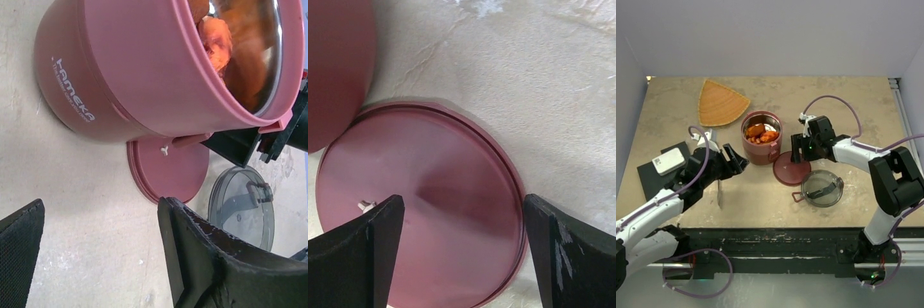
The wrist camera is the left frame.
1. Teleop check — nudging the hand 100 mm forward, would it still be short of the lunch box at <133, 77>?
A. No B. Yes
A
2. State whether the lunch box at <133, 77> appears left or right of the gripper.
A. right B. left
A
